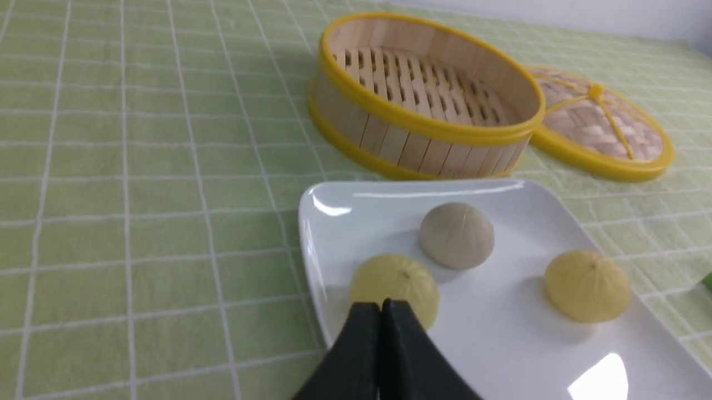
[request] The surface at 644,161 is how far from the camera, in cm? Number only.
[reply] 53.8
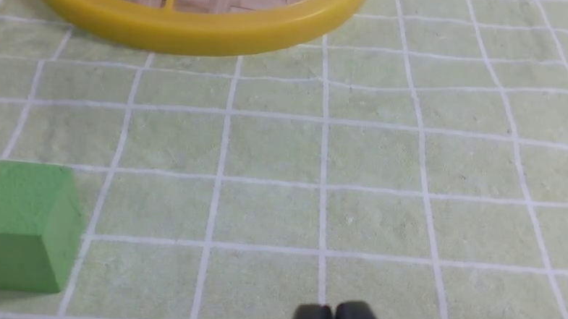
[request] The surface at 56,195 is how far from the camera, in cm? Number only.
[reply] 24.1
